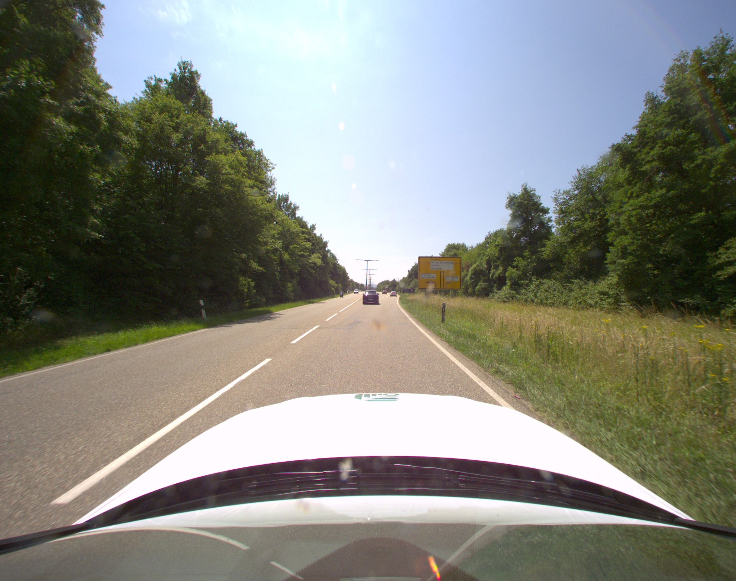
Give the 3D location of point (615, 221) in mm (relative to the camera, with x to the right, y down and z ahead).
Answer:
(16768, -4593, 19040)

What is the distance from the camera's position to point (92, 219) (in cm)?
1038

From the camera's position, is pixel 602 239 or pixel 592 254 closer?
pixel 602 239

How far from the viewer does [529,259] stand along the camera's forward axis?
34693 mm

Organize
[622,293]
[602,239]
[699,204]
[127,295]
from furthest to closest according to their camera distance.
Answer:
1. [602,239]
2. [622,293]
3. [699,204]
4. [127,295]

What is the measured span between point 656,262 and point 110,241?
30.8 metres

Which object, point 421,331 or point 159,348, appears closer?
point 159,348

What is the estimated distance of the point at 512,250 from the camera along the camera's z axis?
3956 centimetres

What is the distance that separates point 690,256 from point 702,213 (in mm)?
3428

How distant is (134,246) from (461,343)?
48.3 ft

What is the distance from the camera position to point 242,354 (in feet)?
22.0

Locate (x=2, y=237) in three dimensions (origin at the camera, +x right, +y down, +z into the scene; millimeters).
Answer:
(-10342, -1411, 7689)

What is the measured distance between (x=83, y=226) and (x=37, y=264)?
193cm

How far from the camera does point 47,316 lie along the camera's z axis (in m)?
10.2

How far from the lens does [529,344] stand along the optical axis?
22.2 ft

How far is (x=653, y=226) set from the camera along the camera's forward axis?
1721 cm

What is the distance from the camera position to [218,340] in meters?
8.64

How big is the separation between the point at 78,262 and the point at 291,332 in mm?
10047

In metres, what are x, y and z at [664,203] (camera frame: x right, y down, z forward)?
(15.63, -4.51, 14.78)

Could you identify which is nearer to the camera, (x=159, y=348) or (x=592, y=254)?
(x=159, y=348)

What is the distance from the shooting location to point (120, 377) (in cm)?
494

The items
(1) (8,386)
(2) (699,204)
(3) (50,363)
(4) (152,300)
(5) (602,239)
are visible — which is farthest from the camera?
(5) (602,239)

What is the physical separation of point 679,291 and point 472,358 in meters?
17.5
